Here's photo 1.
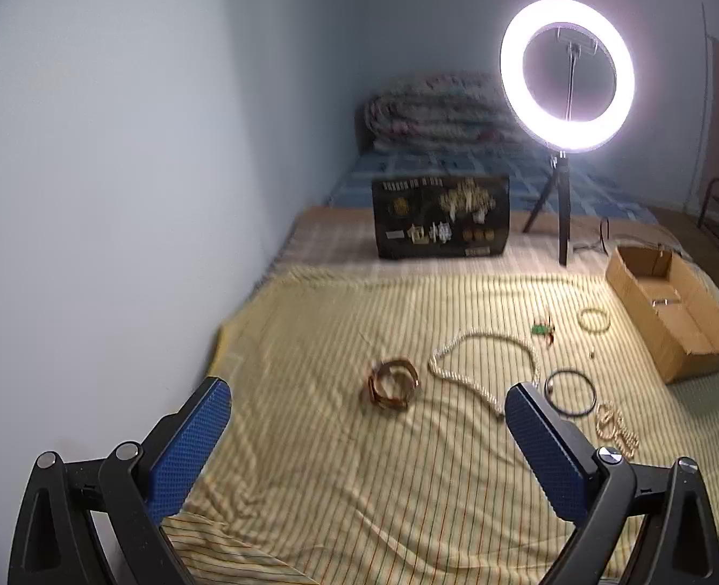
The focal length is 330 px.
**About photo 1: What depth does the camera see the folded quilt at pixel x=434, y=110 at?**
110.9 centimeters

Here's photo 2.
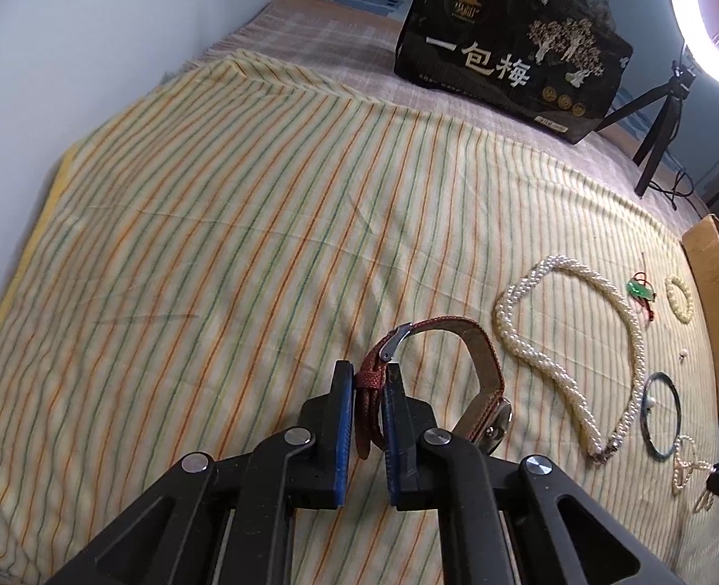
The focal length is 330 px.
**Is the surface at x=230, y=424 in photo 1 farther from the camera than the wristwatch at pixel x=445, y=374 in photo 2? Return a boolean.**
True

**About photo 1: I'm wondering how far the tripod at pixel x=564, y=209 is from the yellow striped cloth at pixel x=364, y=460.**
52.9 centimeters

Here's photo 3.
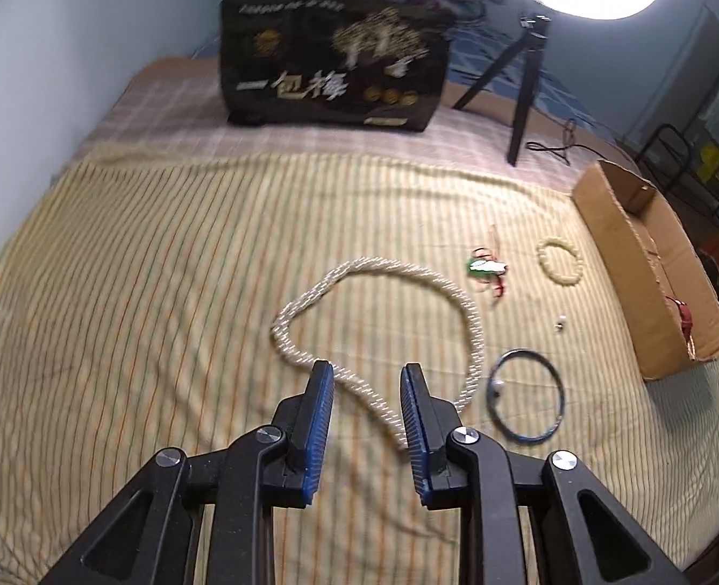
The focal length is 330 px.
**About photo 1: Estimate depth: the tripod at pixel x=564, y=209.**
50.8 centimeters

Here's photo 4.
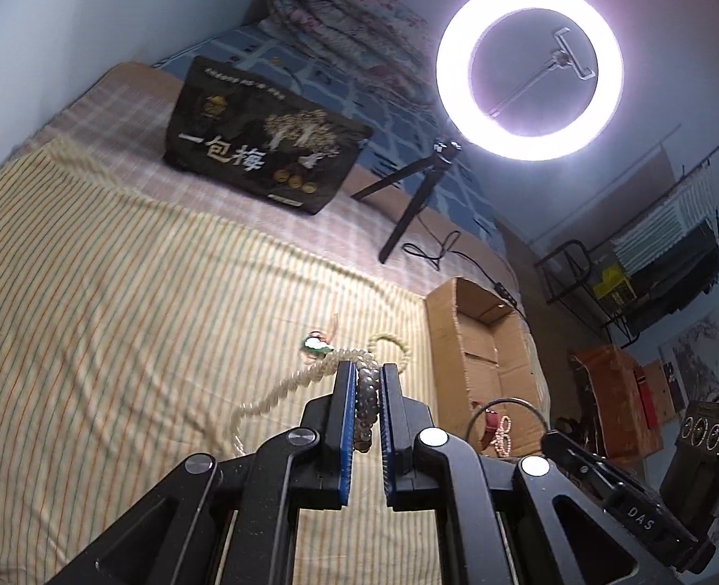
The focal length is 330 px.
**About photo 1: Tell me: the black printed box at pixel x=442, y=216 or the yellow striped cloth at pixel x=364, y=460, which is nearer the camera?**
The yellow striped cloth

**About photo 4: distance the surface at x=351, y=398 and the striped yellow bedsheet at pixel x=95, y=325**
25.3 centimeters

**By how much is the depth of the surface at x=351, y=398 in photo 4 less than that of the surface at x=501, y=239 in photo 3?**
18.6 centimeters

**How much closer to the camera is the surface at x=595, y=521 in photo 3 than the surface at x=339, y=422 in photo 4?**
3.8 centimeters

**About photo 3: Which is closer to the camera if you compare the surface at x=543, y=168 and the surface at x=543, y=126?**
The surface at x=543, y=168

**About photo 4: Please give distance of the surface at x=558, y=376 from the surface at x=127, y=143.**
187.4 centimeters

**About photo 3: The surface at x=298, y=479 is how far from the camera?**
6.5 centimeters

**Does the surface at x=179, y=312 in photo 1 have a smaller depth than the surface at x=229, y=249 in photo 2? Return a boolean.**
False

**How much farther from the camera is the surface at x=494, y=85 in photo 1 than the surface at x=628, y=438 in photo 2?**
85.7 centimeters

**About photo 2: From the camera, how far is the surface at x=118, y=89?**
17.2 centimeters

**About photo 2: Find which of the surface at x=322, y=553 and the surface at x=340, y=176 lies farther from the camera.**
The surface at x=340, y=176

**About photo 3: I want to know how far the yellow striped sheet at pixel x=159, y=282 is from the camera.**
20.4 centimeters

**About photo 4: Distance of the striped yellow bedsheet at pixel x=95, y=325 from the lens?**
21.6 centimeters

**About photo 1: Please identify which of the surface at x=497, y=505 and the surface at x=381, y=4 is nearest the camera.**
The surface at x=497, y=505

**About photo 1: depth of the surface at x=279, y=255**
62.7 centimeters

